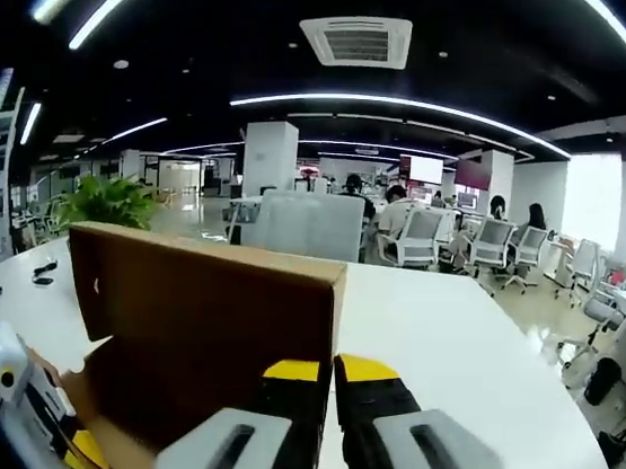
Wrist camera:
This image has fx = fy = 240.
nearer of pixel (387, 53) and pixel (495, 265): pixel (387, 53)
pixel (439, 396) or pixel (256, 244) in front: pixel (439, 396)
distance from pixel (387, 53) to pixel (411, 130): 325 cm
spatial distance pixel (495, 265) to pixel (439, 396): 266 cm
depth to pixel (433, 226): 214 cm
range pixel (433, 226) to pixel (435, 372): 209 cm
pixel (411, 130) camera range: 468 cm
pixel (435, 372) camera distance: 32 cm
